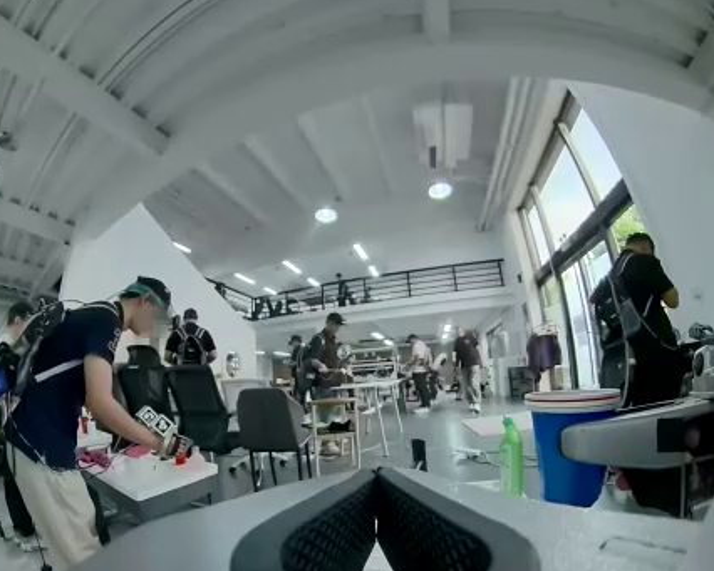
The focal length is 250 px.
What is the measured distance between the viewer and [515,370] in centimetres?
477.6

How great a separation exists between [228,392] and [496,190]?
5.96 m

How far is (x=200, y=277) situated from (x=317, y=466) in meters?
4.01

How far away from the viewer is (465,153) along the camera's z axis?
475.2cm

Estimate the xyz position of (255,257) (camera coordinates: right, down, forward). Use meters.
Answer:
(-2.989, -0.899, 7.419)

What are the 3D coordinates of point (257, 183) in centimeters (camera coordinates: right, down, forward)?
(-258.6, -271.9, 646.0)

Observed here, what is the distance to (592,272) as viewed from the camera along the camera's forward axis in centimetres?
295.4

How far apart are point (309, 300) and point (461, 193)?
4.96 m

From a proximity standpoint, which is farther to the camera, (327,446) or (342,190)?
(342,190)

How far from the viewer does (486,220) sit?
6060 millimetres

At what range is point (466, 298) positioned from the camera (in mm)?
5826

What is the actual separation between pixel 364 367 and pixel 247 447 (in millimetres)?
4854

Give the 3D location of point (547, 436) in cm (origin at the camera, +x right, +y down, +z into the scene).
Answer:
(13.3, 10.0, 12.7)

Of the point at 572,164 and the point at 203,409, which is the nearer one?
the point at 203,409

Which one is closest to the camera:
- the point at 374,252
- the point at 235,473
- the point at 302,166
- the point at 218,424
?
the point at 218,424

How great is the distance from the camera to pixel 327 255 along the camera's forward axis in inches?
284.58

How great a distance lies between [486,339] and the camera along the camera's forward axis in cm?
575.6

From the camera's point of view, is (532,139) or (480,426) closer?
(480,426)

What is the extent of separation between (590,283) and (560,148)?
90.34 inches

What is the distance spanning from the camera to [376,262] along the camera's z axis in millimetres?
6938

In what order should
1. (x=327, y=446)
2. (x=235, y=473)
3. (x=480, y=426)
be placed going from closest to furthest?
(x=235, y=473), (x=327, y=446), (x=480, y=426)

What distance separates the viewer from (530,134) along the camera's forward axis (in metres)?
3.53

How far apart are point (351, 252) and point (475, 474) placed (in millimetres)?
6186
